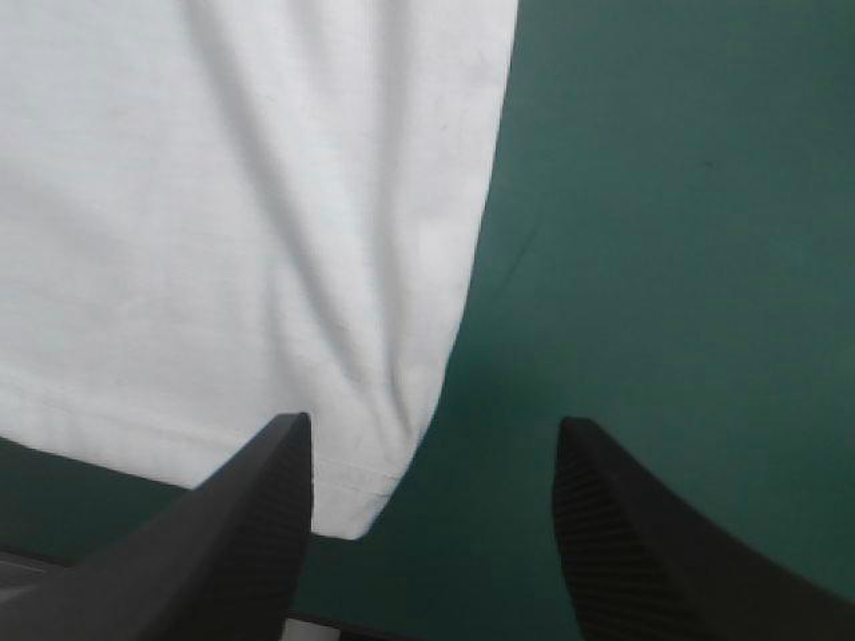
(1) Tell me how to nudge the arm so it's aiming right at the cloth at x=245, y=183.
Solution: 6.3 cm to the left; 2.8 cm up
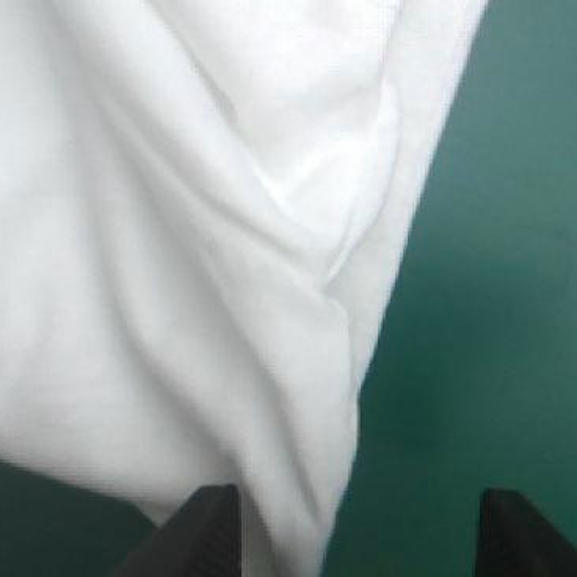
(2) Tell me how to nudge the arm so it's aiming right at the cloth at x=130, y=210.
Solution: 3.7 cm to the left; 4.8 cm up
